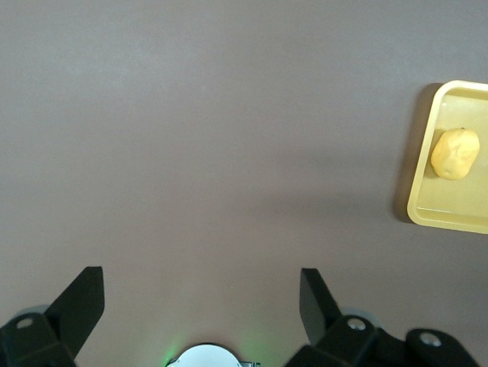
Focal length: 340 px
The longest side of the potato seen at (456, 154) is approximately 3.5 in.
